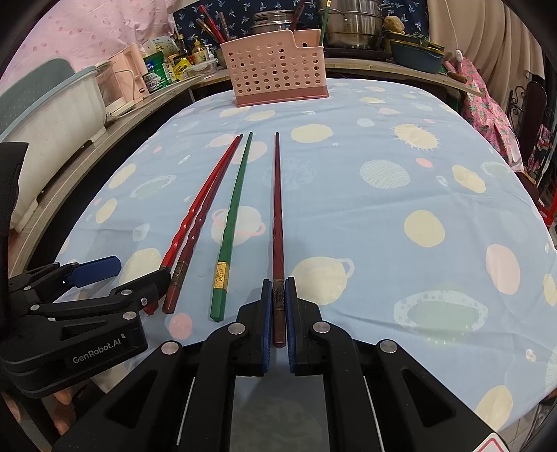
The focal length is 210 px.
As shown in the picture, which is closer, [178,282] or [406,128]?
[178,282]

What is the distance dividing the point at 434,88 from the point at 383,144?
738mm

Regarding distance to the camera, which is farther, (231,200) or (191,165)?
(191,165)

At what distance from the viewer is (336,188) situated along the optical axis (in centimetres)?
17.6

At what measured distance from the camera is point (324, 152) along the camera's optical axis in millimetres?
213

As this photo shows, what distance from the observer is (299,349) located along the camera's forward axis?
0.065 m

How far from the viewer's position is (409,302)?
10.7 centimetres

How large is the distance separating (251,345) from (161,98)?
1.956 ft

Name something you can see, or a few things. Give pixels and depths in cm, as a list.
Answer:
- light blue cloth (383, 216): 15.0 cm

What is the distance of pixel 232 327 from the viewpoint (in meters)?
0.073

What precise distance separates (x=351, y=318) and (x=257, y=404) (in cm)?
7.0

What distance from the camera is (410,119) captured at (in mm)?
248

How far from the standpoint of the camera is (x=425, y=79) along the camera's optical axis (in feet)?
1.542

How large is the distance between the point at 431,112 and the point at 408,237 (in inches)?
12.28

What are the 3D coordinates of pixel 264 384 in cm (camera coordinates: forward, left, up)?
(9.4, 0.8, -7.9)

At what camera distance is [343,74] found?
55.0 cm

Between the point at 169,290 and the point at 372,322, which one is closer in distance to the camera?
the point at 372,322

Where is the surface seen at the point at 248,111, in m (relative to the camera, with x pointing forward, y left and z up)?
(0.342, 0.058, 0.222)
